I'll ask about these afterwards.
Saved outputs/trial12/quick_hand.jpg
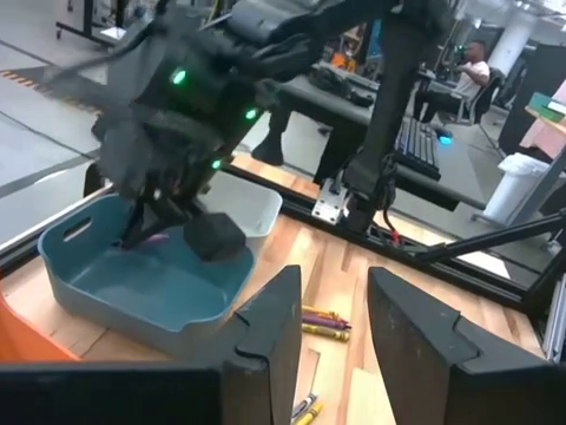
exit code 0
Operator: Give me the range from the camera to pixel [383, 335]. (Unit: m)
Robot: Approx. 0.09 meters
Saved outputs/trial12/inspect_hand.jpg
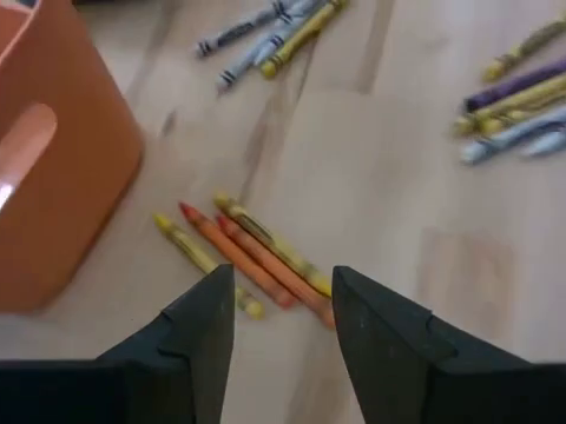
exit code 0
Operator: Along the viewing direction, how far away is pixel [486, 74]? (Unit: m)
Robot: Approx. 0.23 meters
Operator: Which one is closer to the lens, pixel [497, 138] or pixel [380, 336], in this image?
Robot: Pixel [380, 336]
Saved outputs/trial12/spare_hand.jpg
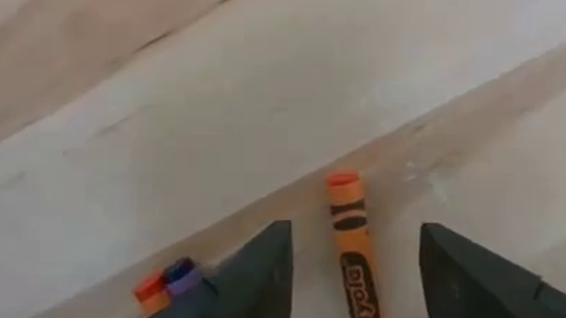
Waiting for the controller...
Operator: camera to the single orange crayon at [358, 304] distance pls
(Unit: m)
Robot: Approx. 0.11 meters
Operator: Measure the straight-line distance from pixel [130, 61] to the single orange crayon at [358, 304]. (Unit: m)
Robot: Approx. 0.08 meters
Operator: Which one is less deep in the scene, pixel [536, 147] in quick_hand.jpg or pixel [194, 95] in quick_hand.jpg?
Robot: Pixel [194, 95] in quick_hand.jpg
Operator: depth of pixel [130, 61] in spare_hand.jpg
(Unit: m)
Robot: Approx. 0.11 meters
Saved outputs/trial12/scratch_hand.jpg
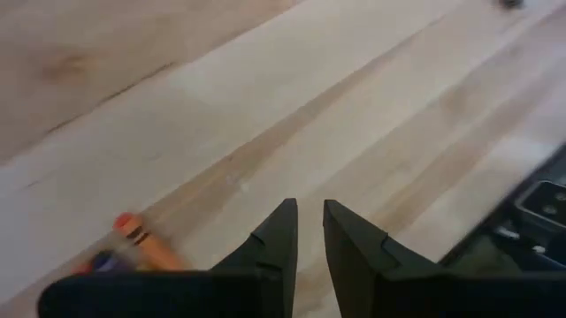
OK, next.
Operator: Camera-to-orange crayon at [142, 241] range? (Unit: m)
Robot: Approx. 0.13 meters
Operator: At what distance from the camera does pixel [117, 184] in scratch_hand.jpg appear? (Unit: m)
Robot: Approx. 0.12 meters
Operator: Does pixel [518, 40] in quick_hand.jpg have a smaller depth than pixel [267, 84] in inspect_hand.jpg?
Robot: No
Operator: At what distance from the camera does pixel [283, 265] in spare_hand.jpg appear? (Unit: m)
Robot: Approx. 0.08 meters
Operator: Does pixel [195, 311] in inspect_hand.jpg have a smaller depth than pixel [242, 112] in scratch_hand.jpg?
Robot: Yes
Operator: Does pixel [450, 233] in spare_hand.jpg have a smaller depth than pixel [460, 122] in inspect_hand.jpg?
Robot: Yes
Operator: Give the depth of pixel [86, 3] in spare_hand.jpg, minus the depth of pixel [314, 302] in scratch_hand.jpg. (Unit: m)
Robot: -0.08 meters
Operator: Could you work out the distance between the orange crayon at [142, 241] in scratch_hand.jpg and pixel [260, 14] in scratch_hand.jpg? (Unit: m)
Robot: Approx. 0.12 meters
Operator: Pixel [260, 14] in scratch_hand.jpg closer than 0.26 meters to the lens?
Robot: Yes
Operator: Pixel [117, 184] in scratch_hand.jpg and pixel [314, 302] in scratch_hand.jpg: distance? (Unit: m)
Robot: Approx. 0.15 meters
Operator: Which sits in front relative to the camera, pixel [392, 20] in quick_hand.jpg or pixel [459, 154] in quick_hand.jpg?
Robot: Pixel [392, 20] in quick_hand.jpg
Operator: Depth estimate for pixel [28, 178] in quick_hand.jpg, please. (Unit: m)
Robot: Approx. 1.96 meters
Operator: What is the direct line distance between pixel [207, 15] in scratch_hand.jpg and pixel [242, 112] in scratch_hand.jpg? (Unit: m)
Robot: Approx. 0.04 meters
